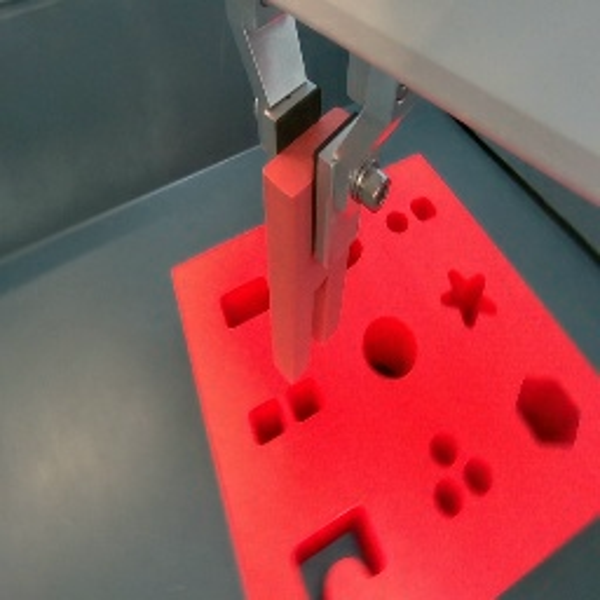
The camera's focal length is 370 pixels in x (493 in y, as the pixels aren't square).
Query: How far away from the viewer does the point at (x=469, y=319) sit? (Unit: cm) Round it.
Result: 27 centimetres
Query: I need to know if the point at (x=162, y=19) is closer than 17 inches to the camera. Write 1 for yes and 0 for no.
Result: 1
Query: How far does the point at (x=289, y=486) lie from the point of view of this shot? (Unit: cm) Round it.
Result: 20 centimetres
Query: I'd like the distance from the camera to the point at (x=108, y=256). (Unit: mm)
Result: 356 millimetres
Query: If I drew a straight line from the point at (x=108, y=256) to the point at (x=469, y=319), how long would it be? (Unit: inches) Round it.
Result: 13 inches
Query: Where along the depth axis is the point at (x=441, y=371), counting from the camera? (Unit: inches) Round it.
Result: 9 inches
